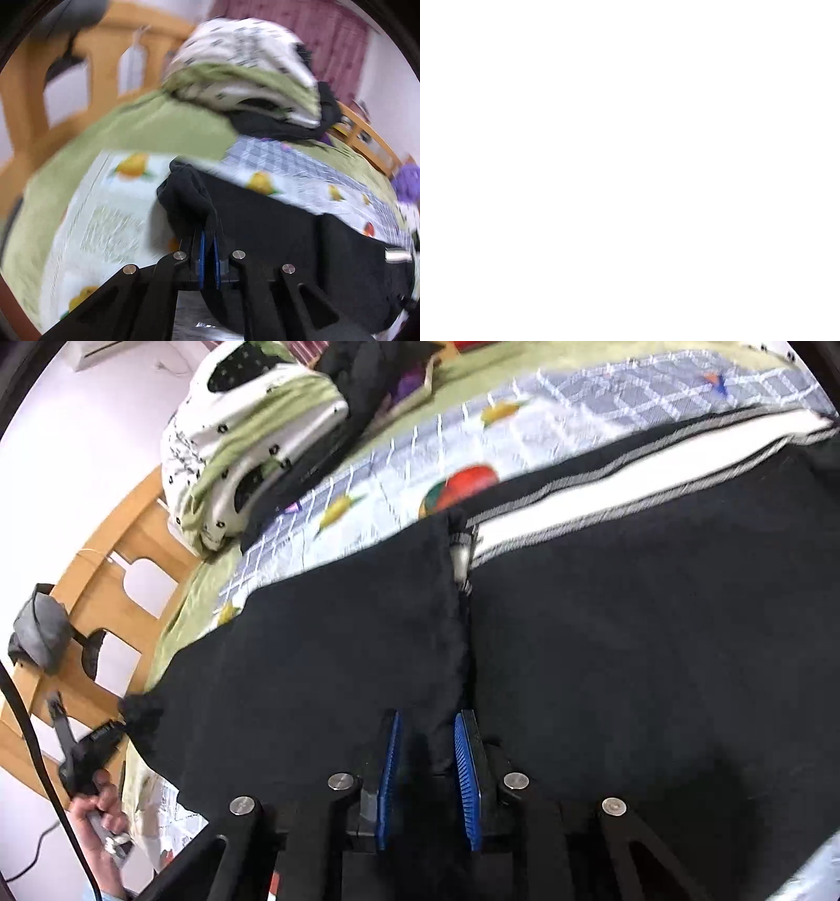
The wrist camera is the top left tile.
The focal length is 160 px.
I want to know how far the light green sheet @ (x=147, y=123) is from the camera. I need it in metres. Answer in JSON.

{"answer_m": 0.408}

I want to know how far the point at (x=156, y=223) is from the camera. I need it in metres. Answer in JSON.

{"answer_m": 0.206}

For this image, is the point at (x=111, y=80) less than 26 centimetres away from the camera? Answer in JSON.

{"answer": false}

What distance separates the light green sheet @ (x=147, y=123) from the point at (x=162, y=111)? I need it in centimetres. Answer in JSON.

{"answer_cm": 9.9}

